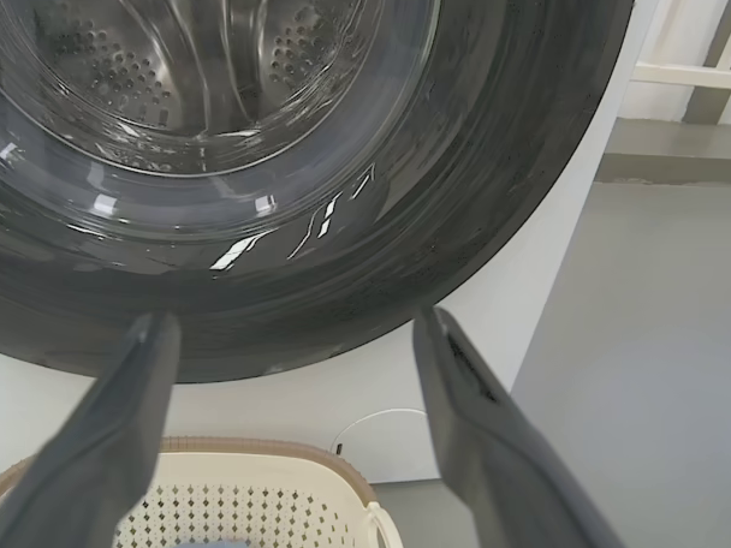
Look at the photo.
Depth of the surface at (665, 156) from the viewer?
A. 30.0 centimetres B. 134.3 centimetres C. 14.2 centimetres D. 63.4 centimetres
B

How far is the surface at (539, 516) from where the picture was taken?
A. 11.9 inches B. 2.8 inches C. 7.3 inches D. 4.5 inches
B

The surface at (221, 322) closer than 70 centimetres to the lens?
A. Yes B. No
A

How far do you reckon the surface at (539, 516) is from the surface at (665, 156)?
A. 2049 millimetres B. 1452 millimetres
B

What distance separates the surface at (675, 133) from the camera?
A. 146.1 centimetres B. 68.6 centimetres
A

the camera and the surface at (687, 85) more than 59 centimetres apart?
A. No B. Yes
B

